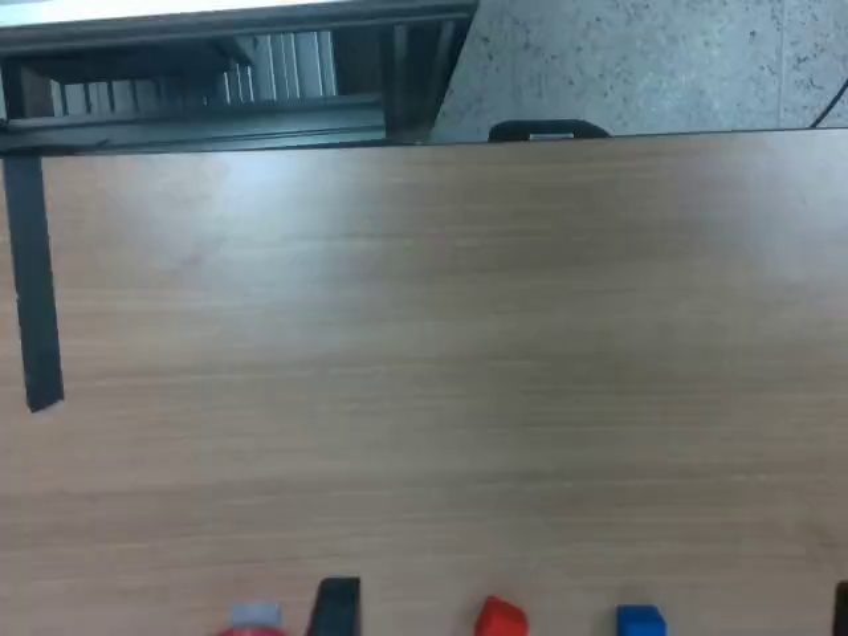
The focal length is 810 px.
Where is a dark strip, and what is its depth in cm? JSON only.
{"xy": [35, 284], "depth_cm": 50.7}
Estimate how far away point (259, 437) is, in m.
0.522
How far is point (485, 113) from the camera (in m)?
1.204
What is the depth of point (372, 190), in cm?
50.8
